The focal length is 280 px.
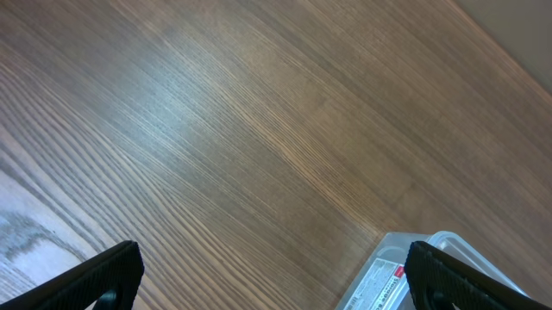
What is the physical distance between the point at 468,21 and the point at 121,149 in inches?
21.21

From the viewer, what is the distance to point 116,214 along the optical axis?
30.5cm

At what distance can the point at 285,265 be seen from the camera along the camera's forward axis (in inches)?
13.01

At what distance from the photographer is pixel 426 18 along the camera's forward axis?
1.396 ft

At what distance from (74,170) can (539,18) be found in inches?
28.50

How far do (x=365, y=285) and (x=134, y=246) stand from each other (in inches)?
11.23

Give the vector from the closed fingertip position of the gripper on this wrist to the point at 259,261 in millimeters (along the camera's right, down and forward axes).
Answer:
(-20, 89, 230)

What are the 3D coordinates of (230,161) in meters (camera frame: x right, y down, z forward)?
(-0.055, 0.007, 0.337)

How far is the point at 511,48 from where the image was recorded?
44.7 cm

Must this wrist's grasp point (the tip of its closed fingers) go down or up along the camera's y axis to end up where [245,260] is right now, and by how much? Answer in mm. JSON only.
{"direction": "down", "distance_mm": 87}

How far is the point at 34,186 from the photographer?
11.59 inches

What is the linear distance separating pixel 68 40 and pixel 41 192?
177 mm

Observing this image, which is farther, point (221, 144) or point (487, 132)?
point (487, 132)

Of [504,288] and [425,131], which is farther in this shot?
[425,131]

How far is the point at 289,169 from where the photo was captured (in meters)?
0.35

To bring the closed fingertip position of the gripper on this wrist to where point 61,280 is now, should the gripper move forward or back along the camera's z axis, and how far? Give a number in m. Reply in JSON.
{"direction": "back", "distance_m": 0.030}

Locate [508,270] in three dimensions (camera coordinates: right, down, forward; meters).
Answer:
(0.322, 0.160, 0.385)

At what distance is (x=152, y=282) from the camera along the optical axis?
30.2cm

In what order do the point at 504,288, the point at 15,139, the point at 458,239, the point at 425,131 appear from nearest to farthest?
the point at 504,288
the point at 458,239
the point at 15,139
the point at 425,131

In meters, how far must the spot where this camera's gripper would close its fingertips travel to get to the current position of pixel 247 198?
0.24

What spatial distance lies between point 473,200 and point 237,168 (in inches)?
13.09

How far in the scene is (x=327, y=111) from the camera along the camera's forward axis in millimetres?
370

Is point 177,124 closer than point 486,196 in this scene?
Yes

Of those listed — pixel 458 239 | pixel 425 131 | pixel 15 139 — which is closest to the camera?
pixel 458 239

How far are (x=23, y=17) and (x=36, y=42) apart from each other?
3.3 centimetres

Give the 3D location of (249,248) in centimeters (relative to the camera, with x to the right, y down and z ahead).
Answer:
(-3.2, 10.8, 32.6)

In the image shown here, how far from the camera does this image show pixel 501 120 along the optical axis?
422 mm
